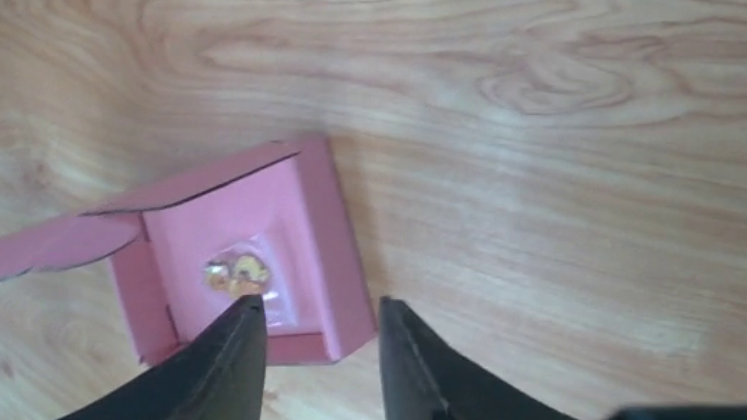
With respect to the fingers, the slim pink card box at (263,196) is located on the left.
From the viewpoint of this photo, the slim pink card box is 25.9 centimetres away.
